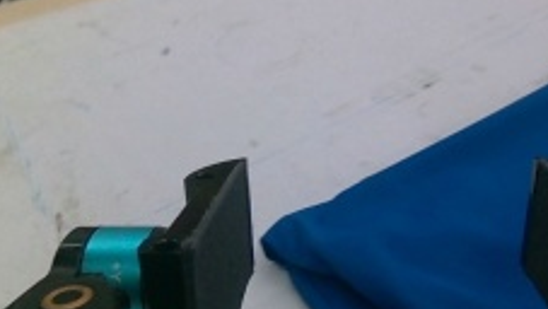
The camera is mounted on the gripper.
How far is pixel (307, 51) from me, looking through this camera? 11.8 inches
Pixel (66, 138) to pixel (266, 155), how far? 3.9 inches
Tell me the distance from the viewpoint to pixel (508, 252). 6.9 inches
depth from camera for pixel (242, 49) 12.2 inches
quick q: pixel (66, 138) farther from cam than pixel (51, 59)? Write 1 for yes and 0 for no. 0
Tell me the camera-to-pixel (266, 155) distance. 9.4 inches
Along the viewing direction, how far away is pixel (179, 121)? 10.4 inches
